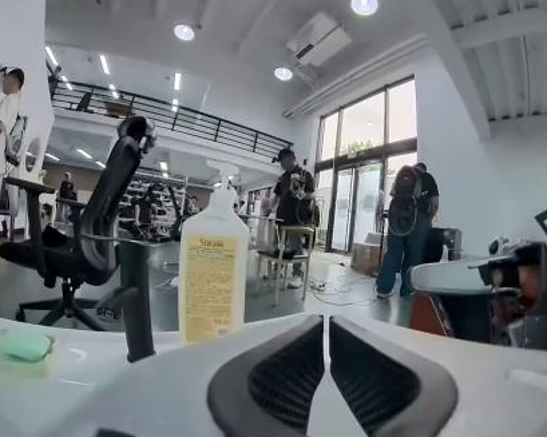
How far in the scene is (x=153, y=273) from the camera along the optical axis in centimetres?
218.0

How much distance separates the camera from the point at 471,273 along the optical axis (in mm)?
116

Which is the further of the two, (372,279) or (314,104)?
(314,104)

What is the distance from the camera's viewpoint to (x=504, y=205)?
1.74 meters

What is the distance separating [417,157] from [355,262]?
7.890 ft

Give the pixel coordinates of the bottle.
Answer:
(214, 274)

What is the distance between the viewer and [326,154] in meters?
5.97

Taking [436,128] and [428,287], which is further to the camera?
[436,128]

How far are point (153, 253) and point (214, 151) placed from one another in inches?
144.95

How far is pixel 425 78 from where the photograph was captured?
289.8 cm

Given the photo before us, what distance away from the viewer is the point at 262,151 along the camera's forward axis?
673.3 centimetres

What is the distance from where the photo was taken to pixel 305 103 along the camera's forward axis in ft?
19.52

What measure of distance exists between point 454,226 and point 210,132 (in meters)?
6.66

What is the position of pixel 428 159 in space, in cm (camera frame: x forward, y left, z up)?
(289.9, -277.8, 111.3)

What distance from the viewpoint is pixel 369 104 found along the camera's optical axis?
457.9 cm

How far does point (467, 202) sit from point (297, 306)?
307.0cm

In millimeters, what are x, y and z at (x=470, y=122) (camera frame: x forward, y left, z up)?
(2191, -3227, 1706)

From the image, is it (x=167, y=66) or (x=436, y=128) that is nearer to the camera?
(x=436, y=128)
